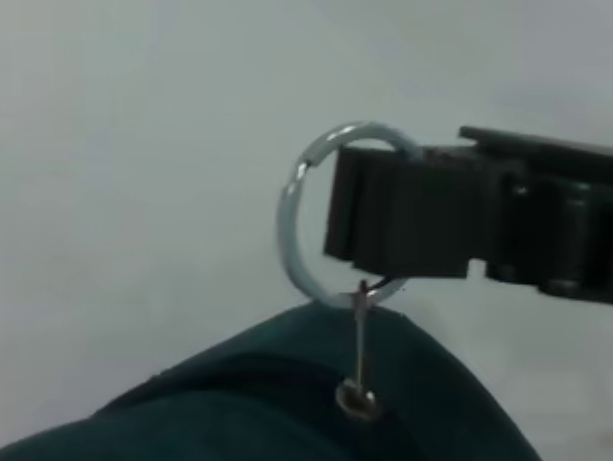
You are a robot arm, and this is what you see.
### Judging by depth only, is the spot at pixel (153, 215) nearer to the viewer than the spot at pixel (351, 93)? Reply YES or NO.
YES

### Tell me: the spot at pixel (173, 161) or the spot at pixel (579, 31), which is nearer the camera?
the spot at pixel (173, 161)

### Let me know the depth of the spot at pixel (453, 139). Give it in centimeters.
roughly 52.3 cm

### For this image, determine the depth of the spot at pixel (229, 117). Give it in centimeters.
roughly 49.9 cm

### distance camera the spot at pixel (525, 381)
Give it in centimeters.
roughly 44.7 cm

